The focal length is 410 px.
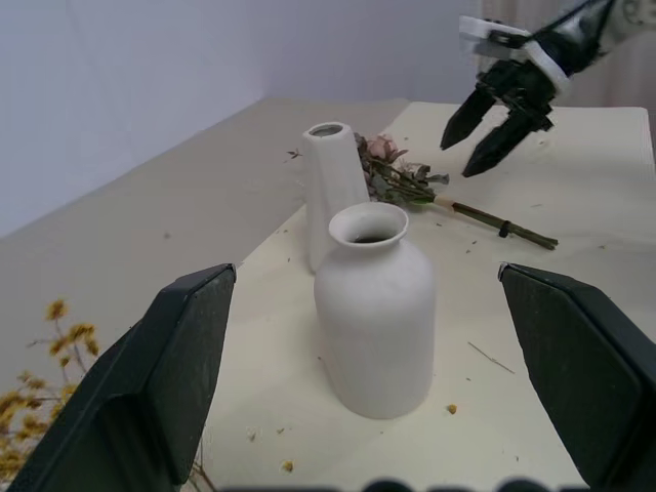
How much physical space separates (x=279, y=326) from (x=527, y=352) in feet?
0.95

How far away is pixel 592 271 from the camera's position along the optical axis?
362 millimetres

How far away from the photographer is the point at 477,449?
0.25m

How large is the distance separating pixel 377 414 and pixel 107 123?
2.150ft

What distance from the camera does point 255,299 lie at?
398 millimetres

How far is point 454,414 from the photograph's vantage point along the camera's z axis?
275 mm

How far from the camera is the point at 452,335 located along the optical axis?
32.8 cm

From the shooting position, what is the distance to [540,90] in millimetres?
345

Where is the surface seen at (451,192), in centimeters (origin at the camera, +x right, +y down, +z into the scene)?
(15.4, -7.1, 50.8)

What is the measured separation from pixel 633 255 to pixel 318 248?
29.4cm

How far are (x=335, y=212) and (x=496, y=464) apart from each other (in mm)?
222

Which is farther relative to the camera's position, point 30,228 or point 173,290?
point 30,228

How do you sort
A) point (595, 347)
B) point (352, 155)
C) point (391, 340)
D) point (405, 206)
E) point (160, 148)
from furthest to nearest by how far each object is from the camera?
point (160, 148), point (405, 206), point (352, 155), point (391, 340), point (595, 347)

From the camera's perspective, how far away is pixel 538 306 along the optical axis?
8.7 cm

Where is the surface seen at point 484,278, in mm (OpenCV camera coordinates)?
(145, 28, 376)

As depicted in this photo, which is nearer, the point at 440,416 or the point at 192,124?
the point at 440,416

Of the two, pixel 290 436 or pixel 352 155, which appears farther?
pixel 352 155

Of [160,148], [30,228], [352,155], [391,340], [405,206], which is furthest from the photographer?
[160,148]

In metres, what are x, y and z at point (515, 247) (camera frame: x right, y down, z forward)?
(0.187, -0.001, 0.405)

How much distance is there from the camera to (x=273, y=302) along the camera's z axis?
1.284ft

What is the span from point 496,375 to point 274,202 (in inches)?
14.21

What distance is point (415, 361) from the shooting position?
0.26 meters

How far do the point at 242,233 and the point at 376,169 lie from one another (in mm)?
183
